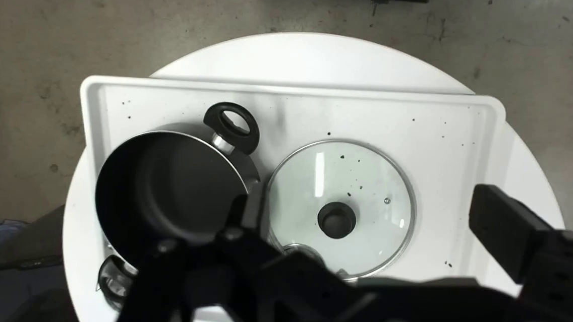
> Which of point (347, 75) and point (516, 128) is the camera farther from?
Point (516, 128).
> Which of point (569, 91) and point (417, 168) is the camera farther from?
Point (569, 91).
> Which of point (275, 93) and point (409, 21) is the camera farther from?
Point (409, 21).
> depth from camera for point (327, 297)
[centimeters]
~8.5 cm.
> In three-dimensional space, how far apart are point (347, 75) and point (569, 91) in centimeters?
~102.3 cm.
